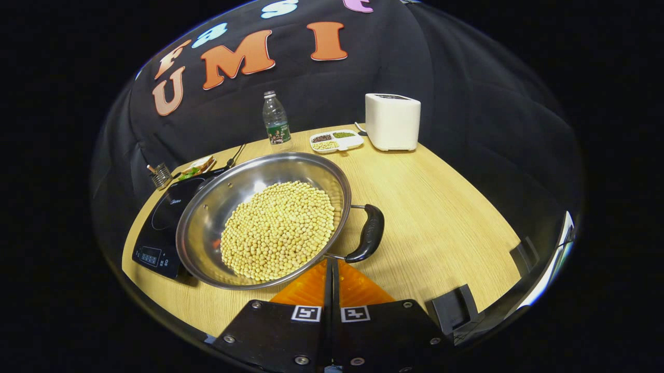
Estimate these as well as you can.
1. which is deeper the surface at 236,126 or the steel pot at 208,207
surface at 236,126
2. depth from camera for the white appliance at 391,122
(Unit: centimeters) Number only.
36.7
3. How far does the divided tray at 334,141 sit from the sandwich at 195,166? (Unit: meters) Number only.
0.524
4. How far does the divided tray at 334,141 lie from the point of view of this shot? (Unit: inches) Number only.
19.1
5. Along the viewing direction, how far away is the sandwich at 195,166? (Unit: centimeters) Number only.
45.1
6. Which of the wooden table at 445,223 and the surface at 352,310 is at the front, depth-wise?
surface at 352,310
